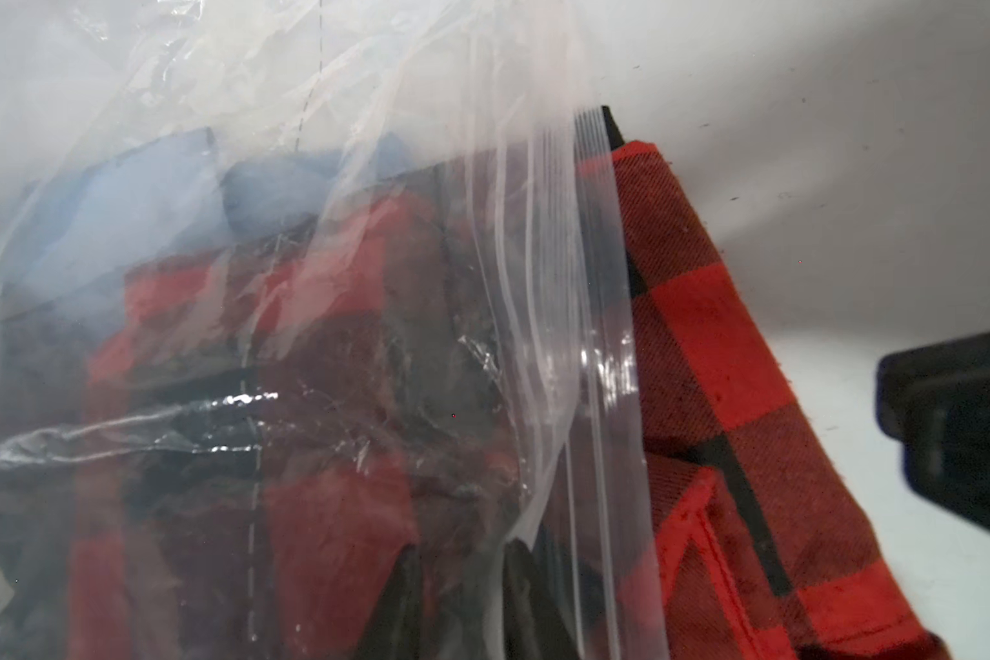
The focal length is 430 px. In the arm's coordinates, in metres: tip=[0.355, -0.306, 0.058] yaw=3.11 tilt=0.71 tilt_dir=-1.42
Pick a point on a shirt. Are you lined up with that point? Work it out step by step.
Shirt: at (714, 370)
Where the gripper would land if lowered vertically: (479, 517)
Offset right in the image ~ 0.067 m
Offset up in the image ~ 0.040 m
Image right, in the arm's axes = (cos(yaw), sin(yaw)) = (cos(3.11), sin(3.11)) = (-1.000, 0.032)
Image up, in the arm's axes = (-sin(yaw), cos(yaw)) = (-0.032, -1.000)
Move = offset right * image right + offset up * image up = 0.067 * (-1.000, 0.032) + 0.040 * (-0.032, -1.000) = (-0.068, -0.038) m
New position = tip + move = (0.355, -0.306) + (-0.068, -0.038) = (0.287, -0.344) m
Length of the move = sqrt((-0.068)**2 + (-0.038)**2) = 0.078 m
Lined up (within 0.02 m)? 0.078 >= 0.02, so no
